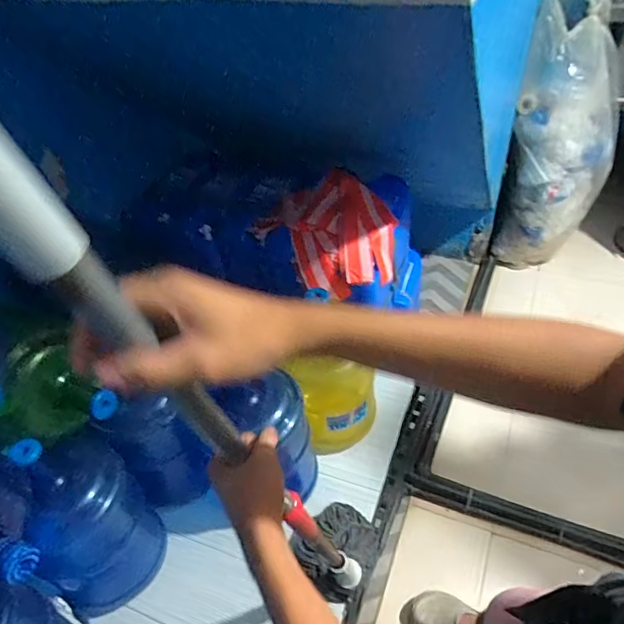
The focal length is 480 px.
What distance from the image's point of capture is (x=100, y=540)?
991mm

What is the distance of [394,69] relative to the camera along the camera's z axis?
108.6cm

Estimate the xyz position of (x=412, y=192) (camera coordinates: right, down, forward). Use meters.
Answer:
(0.356, -0.416, 1.722)

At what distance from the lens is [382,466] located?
1278 millimetres

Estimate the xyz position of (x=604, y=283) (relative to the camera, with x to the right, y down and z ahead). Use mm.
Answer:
(1193, -110, 1950)

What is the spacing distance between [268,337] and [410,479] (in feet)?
3.94

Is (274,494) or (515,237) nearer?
(274,494)

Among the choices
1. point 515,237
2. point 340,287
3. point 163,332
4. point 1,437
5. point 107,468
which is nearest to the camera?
point 163,332

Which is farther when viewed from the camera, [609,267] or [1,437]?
[609,267]

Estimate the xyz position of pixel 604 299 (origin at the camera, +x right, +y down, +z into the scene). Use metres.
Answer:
(1.207, -0.047, 1.967)

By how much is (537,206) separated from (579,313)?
519 millimetres

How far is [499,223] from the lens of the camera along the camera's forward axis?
1921 mm

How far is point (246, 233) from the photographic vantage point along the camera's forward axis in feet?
4.33

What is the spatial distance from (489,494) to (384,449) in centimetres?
33.6

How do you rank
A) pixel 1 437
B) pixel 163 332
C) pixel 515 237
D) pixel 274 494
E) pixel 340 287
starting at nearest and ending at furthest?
pixel 163 332 → pixel 274 494 → pixel 1 437 → pixel 340 287 → pixel 515 237

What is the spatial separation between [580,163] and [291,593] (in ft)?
6.08

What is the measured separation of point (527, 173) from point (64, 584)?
1863 mm

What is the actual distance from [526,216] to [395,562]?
1.34 metres

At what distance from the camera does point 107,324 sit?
0.26m

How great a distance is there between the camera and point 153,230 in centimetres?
136.9

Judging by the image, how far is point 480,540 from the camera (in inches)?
50.16

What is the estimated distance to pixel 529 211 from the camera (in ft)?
6.05

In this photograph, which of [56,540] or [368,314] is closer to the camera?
[368,314]
